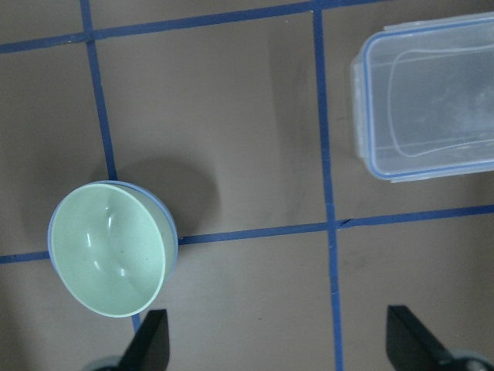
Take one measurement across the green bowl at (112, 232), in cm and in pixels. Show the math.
Real size: about 13.7 cm
Edge pixels: (77, 299), (144, 190)
Apparent size = sqrt((144 - 77)^2 + (299 - 190)^2) = 128 px
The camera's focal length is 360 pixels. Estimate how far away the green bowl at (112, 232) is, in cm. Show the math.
Depth = focal length * real size / apparent size = 360 * 13.7 / 128 = 38.5 cm
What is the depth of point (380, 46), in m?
0.30
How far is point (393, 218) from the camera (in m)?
0.41
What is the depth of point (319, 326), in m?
0.44
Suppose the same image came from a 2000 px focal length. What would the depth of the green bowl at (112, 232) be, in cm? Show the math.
Depth = focal length * real size / apparent size = 2000 * 13.7 / 128 = 214.1 cm
